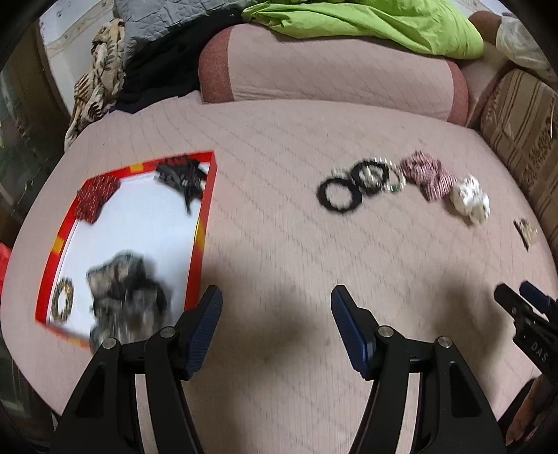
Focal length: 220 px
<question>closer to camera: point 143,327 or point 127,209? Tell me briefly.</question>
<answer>Point 143,327 is nearer the lens.</answer>
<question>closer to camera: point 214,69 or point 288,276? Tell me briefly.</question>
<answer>Point 288,276 is nearer the lens.</answer>
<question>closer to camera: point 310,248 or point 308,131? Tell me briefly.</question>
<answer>Point 310,248 is nearer the lens.</answer>
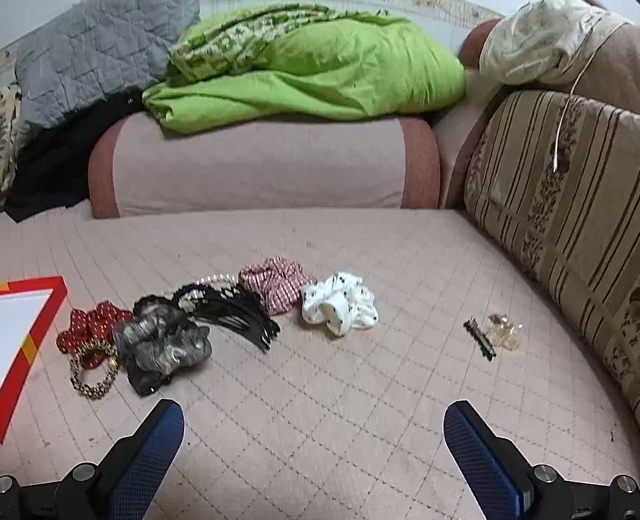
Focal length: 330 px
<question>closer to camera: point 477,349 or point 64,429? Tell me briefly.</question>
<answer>Point 64,429 is nearer the lens.</answer>
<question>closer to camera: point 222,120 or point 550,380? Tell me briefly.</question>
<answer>Point 550,380 is nearer the lens.</answer>
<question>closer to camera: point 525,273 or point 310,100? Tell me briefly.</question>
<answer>Point 525,273 is nearer the lens.</answer>
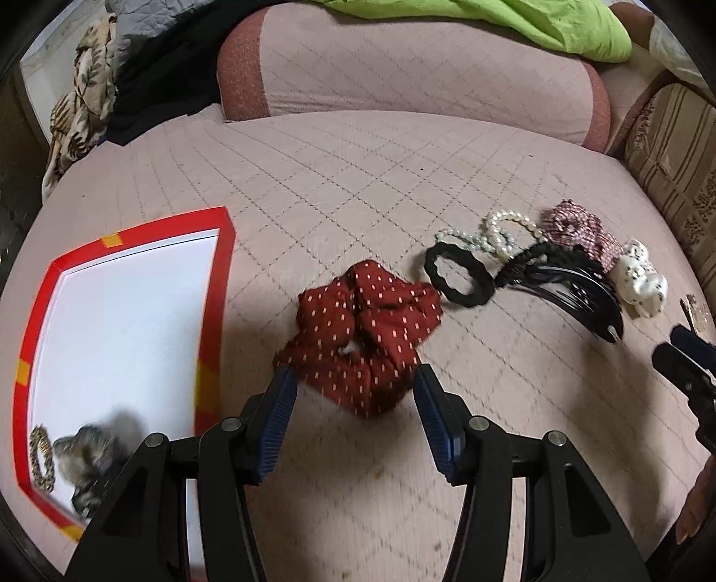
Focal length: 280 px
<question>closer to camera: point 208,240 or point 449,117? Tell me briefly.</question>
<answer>Point 208,240 is nearer the lens.</answer>
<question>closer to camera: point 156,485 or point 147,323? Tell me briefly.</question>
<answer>Point 156,485 is nearer the lens.</answer>
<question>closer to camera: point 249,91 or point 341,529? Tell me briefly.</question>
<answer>Point 341,529 is nearer the lens.</answer>
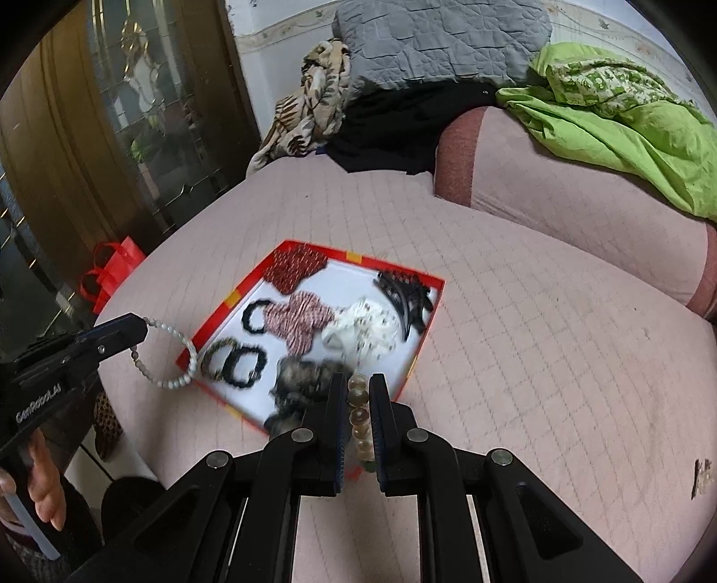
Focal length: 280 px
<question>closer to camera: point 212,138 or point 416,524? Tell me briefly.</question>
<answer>Point 416,524 is nearer the lens.</answer>
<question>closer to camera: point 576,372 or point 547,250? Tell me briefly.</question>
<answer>Point 576,372 is nearer the lens.</answer>
